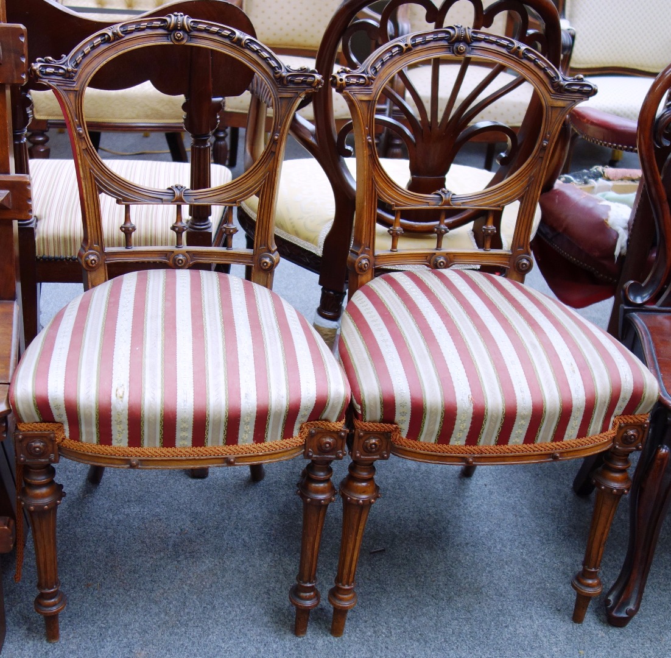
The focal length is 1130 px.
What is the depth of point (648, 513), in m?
1.712
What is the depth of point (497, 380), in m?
1.557
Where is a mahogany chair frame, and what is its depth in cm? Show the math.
Pixel: (179, 258)
Edge pixels: (57, 638), (179, 13)
Span in pixels = √((179 - 57)² + (638 - 13)²) = 637 px
True span ≈ 92.6 cm
Depth = focal length · true span / span in pixels = 1130 · 92.6 / 637 = 164.3 cm
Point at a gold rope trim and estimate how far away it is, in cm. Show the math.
Pixel: (186, 449)
Edge pixels: (19, 431), (341, 428)
Span in pixels = √((341 - 19)² + (431 - 428)²) = 322 px
True span ≈ 43.0 cm
Depth = focal length · true span / span in pixels = 1130 · 43.0 / 322 = 150.9 cm
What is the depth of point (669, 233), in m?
1.756
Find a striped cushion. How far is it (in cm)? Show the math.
Pixel: (179, 364)
Edge pixels: (18, 367), (340, 369)
Span in pixels = √((340 - 18)² + (369 - 367)²) = 322 px
True span ≈ 43.2 cm
Depth = focal length · true span / span in pixels = 1130 · 43.2 / 322 = 151.6 cm
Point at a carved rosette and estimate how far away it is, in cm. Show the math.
Pixel: (36, 448)
Edge pixels: (14, 445), (58, 451)
Span in pixels = √((58 - 14)² + (451 - 445)²) = 44 px
True span ≈ 5.7 cm
Depth = focal length · true span / span in pixels = 1130 · 5.7 / 44 = 146.4 cm
